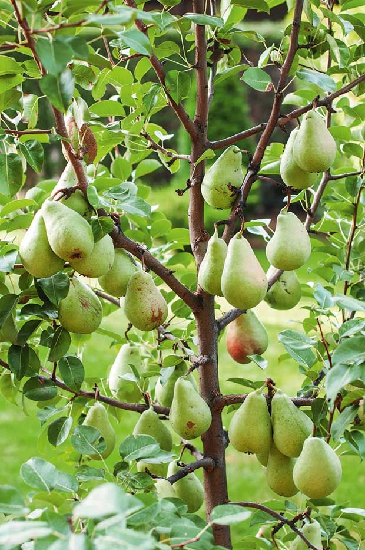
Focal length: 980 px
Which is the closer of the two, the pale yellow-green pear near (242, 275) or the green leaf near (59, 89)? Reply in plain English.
Pretty sure it's the green leaf.
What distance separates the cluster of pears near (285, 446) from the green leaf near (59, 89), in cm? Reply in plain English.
About 63 cm apart.
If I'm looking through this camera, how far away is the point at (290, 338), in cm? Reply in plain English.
I'd say 149 cm.
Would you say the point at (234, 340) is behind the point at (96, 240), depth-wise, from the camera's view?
Yes.
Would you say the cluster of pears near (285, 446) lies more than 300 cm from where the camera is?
No.
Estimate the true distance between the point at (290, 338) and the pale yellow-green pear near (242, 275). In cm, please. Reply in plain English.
About 16 cm apart.
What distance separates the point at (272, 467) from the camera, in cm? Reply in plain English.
146 cm, roughly.
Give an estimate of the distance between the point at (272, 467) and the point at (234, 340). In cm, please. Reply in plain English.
About 32 cm, straight-line.
